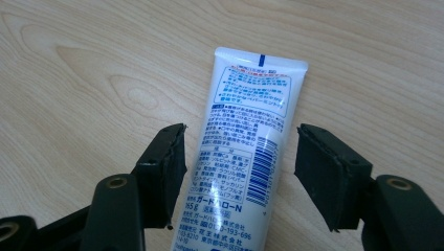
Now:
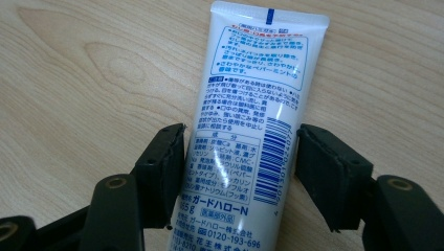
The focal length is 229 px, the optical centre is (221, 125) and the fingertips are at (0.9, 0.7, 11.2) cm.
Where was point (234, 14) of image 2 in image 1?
[233, 57]
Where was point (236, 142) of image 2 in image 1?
[233, 155]
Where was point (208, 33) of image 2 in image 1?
[212, 71]
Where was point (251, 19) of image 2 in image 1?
[247, 61]
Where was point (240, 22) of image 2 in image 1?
[238, 64]
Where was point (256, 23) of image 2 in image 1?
[250, 65]
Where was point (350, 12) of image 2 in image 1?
[325, 59]
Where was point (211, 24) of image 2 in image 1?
[214, 64]
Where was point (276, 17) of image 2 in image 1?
[267, 61]
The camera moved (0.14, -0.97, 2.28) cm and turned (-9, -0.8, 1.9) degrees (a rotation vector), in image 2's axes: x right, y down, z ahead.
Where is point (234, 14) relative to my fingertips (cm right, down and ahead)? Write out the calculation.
Match in image 1: (233, 57)
Lens distortion: small
With the camera's turn undone = (233, 57) rotated by (9, 0.8, -1.9) degrees = (234, 15)
Shift in y = 15 - 14 = 1 px, too small to triangulate
Depth by eye ≈ 12.0 cm
Right of the camera = (x - centre x) · depth / focal length = (234 - 221) · 12.0 / 229 = 0.7 cm
Down from the camera = (y - centre y) · depth / focal length = (14 - 125) · 12.0 / 229 = -5.8 cm
Offset = (right, down, depth) - fingertips = (0.7, -5.8, 12.0) - (0.9, 0.7, 11.2) = (-0.2, -6.5, 0.8) cm
Between the fingers? no
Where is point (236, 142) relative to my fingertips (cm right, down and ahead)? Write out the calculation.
Match in image 1: (233, 155)
Lens distortion: small
With the camera's turn undone = (233, 155) rotated by (9, 0.8, -1.9) degrees = (236, 118)
Shift in y = 118 - 142 = -24 px
Pixels from centre = 118 - 125 = -7 px
Depth = (focal length · move down - pixels from centre · move ahead) / shift = (229 · (-0.97) - (-7) · 2.28) / (-24) = (-222.13 - (-15.96)) / (-24) = -206.17 / (-24) = 8.6 cm
Right of the camera = (x - centre x) · depth / focal length = (236 - 221) · 8.6 / 229 = 0.6 cm
Down from the camera = (y - centre y) · depth / focal length = (142 - 125) · 8.6 / 229 = 0.6 cm
Offset = (right, down, depth) - fingertips = (0.6, 0.6, 8.6) - (0.9, 0.7, 11.2) = (-0.3, -0.1, -2.6) cm
Between the fingers? maybe
